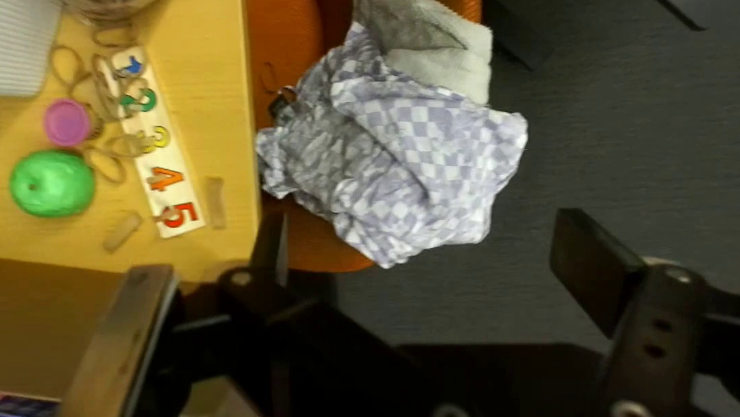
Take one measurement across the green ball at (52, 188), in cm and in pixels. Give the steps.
True size ~ 7.0 cm
Edge pixels: (52, 150), (52, 216)
Size in the image = 216 - 150 = 66 px
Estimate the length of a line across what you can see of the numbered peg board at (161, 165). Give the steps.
True size ~ 21.7 cm
Edge pixels: (118, 52), (187, 231)
Size in the image = sqrt((187 - 118)**2 + (231 - 52)**2) = 192 px
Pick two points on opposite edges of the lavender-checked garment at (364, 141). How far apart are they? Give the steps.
True size ~ 28.1 cm
Edge pixels: (294, 102), (490, 213)
Size in the image = sqrt((490 - 294)**2 + (213 - 102)**2) = 225 px
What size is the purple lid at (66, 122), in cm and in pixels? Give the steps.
True size ~ 5.0 cm
Edge pixels: (62, 99), (71, 145)
Size in the image = sqrt((71 - 62)**2 + (145 - 99)**2) = 47 px
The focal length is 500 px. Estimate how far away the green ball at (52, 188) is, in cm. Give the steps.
Depth = focal length * true size / size in the image = 500 * 7.0 / 66 = 53.0 cm
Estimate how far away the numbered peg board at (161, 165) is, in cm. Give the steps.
Depth = focal length * true size / size in the image = 500 * 21.7 / 192 = 56.5 cm
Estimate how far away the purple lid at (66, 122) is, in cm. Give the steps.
Depth = focal length * true size / size in the image = 500 * 5.0 / 47 = 53.2 cm
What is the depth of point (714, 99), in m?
1.296
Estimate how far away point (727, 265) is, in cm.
132.2
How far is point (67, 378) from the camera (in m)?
0.359
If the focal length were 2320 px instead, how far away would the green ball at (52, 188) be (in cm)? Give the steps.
Depth = focal length * true size / size in the image = 2320 * 7.0 / 66 = 246.1 cm
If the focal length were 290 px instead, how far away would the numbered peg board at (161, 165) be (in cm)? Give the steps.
Depth = focal length * true size / size in the image = 290 * 21.7 / 192 = 32.8 cm
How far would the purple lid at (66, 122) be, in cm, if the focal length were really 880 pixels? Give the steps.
Depth = focal length * true size / size in the image = 880 * 5.0 / 47 = 93.6 cm
